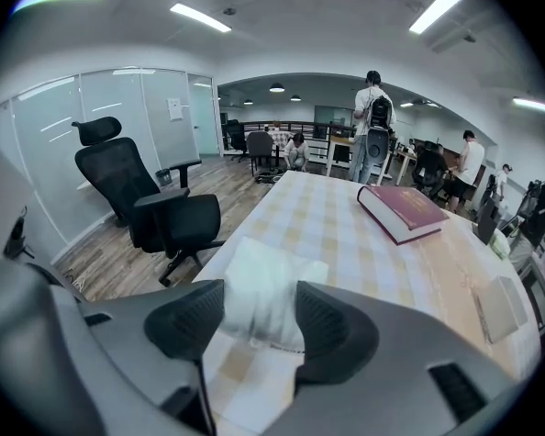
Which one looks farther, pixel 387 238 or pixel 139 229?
pixel 139 229

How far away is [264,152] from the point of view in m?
2.23

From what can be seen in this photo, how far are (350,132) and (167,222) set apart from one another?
340.3 cm

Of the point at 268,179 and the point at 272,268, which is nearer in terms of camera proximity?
the point at 272,268

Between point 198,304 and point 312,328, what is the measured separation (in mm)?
69

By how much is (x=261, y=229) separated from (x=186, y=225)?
24.93 inches

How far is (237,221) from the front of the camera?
146.0cm

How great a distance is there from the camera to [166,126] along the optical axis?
2.03 metres

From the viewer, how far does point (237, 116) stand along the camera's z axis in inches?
170.38

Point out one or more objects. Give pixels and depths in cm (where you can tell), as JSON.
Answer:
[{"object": "black office chair", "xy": [169, 218]}, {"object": "tissue holder", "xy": [264, 280], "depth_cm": 9.5}, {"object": "red book", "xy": [403, 212]}, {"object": "small pale box", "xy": [497, 308]}, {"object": "table", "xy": [338, 230], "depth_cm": 27.6}]

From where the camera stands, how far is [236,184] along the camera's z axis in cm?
225.5

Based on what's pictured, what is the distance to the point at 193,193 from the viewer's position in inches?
78.98

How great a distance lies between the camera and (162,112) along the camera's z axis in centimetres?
182.5

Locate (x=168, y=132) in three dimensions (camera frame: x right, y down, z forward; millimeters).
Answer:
(-2134, -1774, 2125)

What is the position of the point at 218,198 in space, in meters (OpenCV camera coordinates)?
(-0.757, -0.272, 1.851)

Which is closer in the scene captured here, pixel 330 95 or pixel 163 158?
pixel 163 158

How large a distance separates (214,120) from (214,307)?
14.584 ft

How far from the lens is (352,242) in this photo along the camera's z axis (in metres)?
0.25
